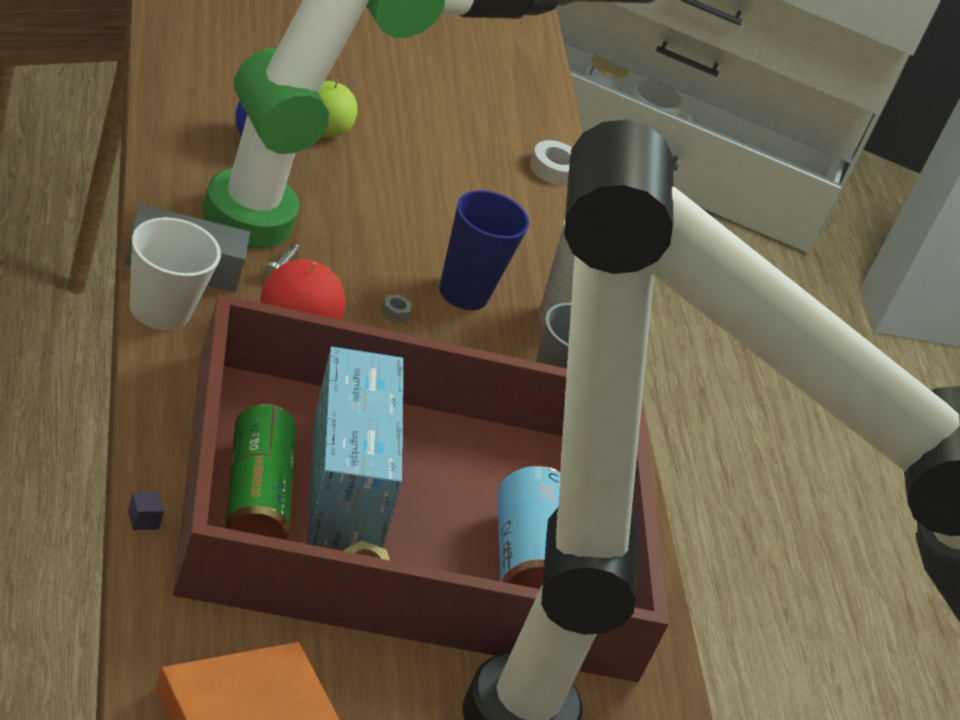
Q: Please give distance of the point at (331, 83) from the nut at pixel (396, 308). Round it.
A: It comes to 0.3 metres.
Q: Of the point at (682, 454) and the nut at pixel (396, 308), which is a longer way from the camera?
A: That's the point at (682, 454).
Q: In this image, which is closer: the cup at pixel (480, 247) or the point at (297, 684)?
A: Pretty sure it's the point at (297, 684).
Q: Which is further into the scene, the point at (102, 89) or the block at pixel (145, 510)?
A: I'd go with the point at (102, 89).
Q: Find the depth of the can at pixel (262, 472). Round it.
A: It's 1.8 metres away.
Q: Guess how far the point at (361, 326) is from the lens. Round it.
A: It's 2.0 metres away.
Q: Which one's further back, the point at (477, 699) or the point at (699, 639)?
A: I think the point at (699, 639).
